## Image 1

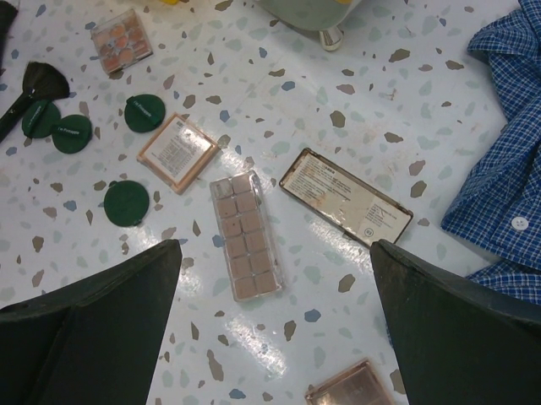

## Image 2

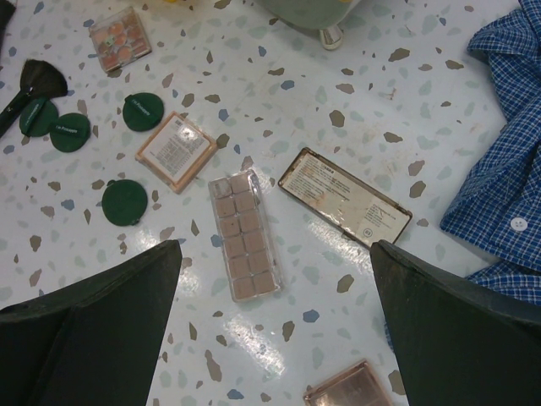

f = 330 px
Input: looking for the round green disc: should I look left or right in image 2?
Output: Left.
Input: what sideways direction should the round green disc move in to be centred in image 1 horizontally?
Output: Right.
